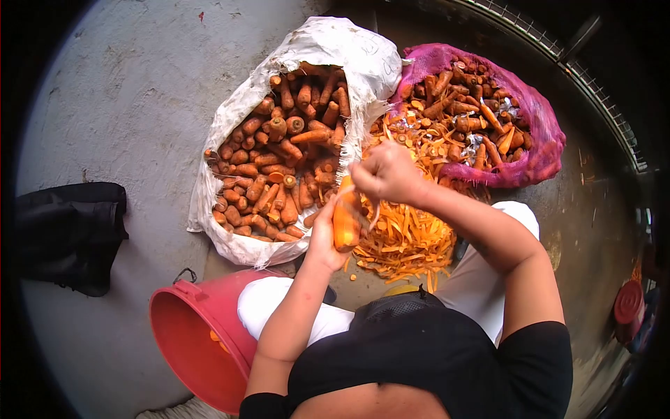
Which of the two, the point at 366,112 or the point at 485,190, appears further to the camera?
the point at 485,190

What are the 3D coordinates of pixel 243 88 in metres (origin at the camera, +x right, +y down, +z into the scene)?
(-0.362, -0.480, 0.612)

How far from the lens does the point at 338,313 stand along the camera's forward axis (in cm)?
46.8

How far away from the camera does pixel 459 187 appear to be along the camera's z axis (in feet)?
2.480

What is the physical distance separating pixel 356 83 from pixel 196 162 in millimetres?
690

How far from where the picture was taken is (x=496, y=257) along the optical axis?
9.59 inches

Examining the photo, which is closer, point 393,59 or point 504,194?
point 393,59

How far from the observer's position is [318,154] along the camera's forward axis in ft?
2.717

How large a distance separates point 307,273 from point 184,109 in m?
0.740

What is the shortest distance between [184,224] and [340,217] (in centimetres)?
82.5

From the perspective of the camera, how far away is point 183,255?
81.7 cm

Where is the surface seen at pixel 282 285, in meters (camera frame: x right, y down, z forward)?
(-0.119, 0.130, 0.397)

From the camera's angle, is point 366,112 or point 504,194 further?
point 504,194

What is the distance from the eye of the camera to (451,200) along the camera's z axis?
0.865 feet

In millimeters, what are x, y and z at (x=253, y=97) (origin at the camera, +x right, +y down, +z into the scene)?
(-303, -414, 595)

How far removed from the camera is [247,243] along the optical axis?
74.4 centimetres

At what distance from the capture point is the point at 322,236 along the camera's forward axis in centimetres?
31.6

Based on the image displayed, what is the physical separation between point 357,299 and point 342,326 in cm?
44.4

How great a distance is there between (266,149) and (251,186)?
0.161 meters

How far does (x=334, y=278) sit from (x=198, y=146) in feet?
2.618

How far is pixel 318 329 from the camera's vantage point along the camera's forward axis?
1.288ft
